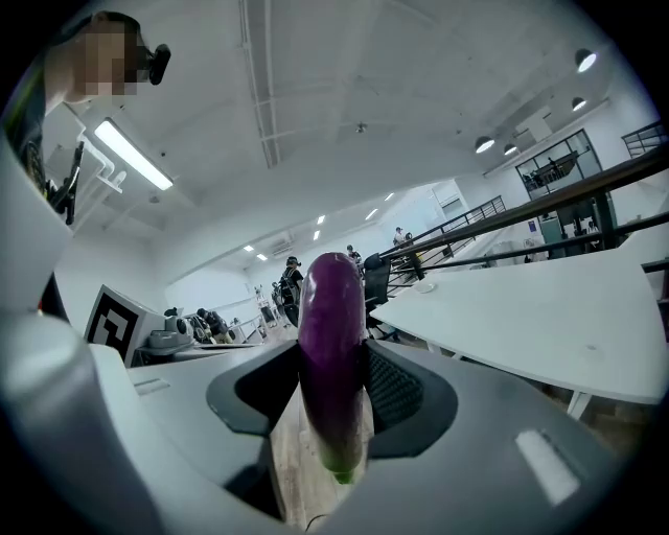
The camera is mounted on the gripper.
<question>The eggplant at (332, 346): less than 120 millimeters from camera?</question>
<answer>yes</answer>
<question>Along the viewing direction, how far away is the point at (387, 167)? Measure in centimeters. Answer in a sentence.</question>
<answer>Relative to the camera, the point at (387, 167) sits at a depth of 321.1 centimeters.</answer>
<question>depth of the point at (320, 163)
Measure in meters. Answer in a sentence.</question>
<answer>The camera sees the point at (320, 163) at a depth of 2.852 meters.</answer>
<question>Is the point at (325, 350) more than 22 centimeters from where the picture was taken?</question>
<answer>no</answer>
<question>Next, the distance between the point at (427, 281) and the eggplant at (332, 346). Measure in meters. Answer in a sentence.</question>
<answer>distance from the point at (427, 281) to the eggplant at (332, 346) is roughly 1.133 meters</answer>
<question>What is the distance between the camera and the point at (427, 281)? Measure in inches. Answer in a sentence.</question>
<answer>From the viewpoint of this photo, the point at (427, 281) is 40.1 inches away.</answer>
